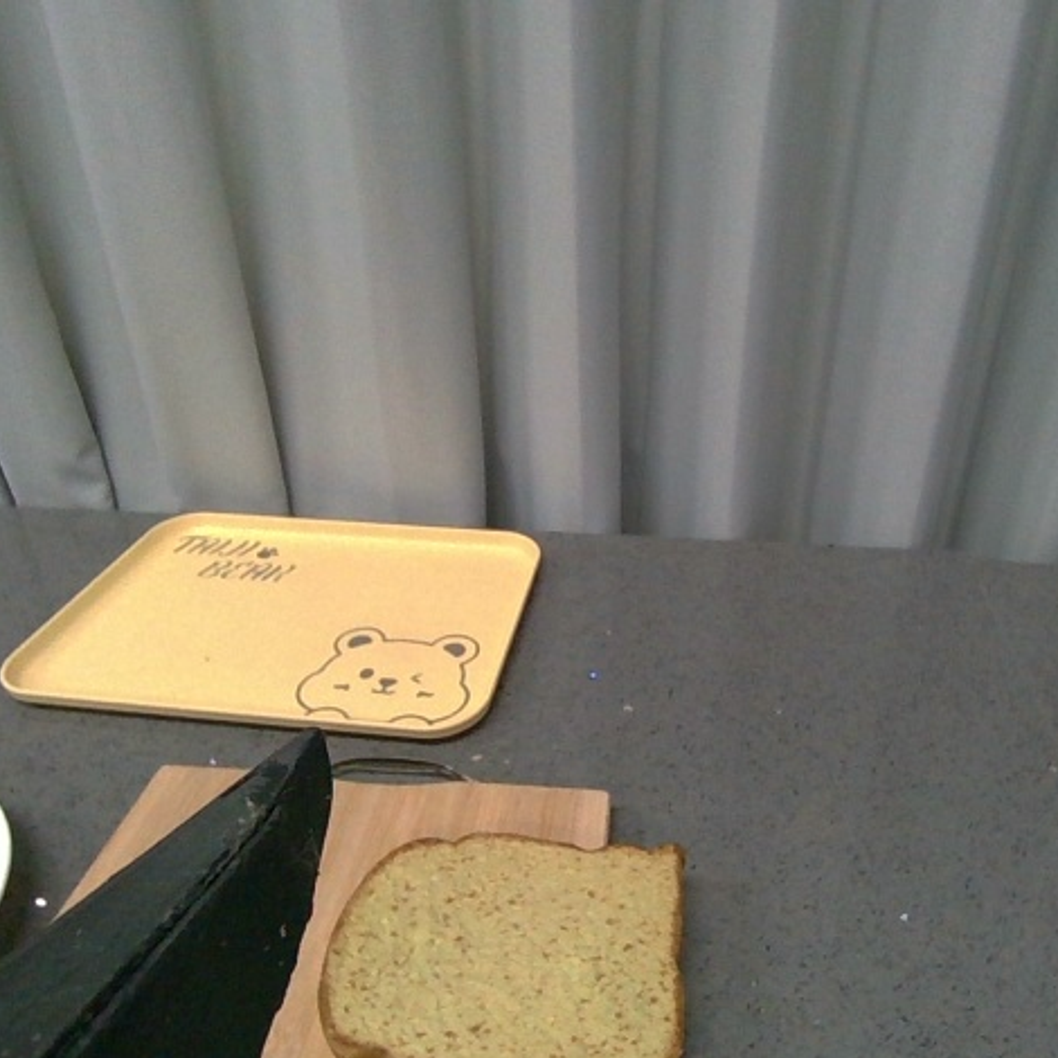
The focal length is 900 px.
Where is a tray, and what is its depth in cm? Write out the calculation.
Location: (269, 620)
Endpoints: (61, 609), (512, 637)
Apparent span = √((512 - 61)² + (637 - 609)²) = 452 px
Actual span ≈ 31.0 cm
Distance from the camera = focal length · actual span / apparent span = 900 · 31.0 / 452 = 61.7 cm
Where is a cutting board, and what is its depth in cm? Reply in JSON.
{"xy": [471, 807], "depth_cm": 45.4}
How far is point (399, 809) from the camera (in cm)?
45.2
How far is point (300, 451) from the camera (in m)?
0.720
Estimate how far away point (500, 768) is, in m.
0.496
